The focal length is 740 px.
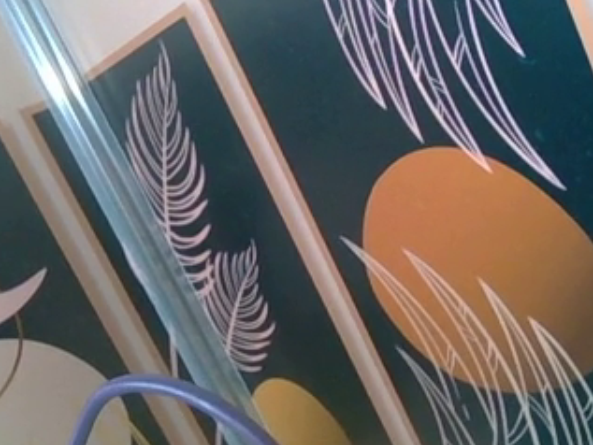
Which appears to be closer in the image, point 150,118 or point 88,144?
point 150,118

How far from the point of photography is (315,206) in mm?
691

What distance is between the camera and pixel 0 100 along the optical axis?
0.826m

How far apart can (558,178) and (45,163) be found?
1.900 ft

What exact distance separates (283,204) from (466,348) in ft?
0.722

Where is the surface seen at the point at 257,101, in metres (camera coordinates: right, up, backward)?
(-0.036, 0.110, -0.680)

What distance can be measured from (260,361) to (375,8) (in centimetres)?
47.9

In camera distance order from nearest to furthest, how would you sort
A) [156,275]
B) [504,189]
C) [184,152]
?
[504,189], [184,152], [156,275]

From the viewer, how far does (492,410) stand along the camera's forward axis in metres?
0.657

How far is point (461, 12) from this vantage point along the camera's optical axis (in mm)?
500

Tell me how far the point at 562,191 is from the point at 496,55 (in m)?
0.105

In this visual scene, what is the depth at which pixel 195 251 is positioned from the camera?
2.845ft

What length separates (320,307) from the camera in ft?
2.479

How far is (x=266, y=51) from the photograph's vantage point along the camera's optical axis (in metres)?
0.640

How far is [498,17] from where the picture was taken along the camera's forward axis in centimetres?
48.3

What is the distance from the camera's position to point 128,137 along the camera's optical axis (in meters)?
0.853

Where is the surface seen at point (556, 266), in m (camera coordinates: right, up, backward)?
(0.192, -0.033, -0.542)

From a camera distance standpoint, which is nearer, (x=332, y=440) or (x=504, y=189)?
(x=504, y=189)

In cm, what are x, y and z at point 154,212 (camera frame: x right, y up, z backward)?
(-16.9, 1.2, -88.8)

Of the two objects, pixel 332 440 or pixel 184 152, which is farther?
pixel 332 440

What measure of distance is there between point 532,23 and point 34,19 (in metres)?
0.589

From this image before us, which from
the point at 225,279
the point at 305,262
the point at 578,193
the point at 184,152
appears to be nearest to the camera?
the point at 578,193

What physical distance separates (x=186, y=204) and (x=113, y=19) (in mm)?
212
